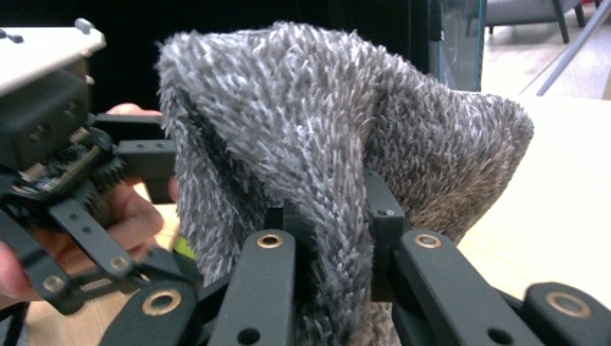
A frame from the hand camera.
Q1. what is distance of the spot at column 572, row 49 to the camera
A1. 1.397 m

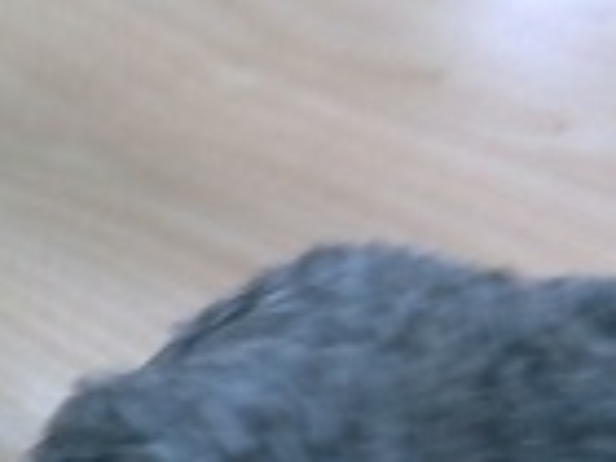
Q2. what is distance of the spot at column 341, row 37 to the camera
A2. 0.317 m

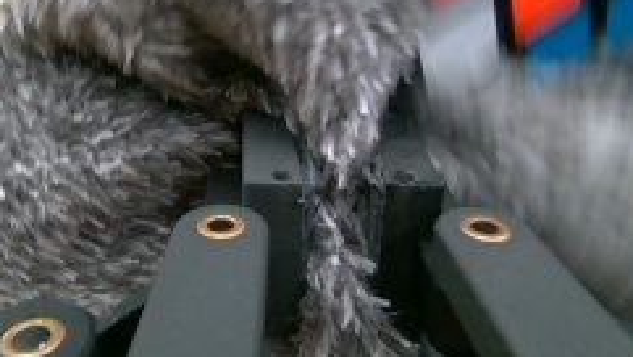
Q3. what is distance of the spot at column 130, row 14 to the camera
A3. 0.094 m

